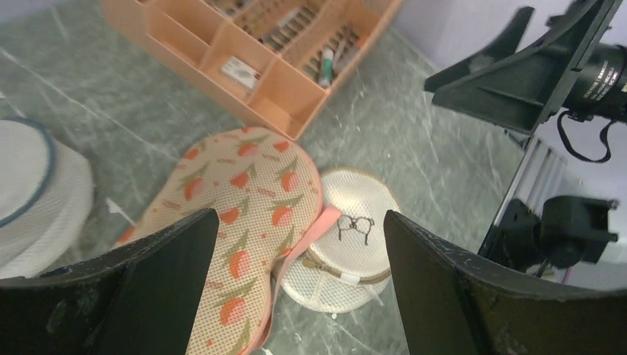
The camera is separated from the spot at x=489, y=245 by 0.524 metres.
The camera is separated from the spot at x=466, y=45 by 0.647 metres.
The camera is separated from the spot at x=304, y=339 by 0.380 metres.
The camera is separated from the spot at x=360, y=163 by 0.505 metres.
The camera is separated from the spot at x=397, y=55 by 0.639 metres.
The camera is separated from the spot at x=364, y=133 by 0.531 metres.
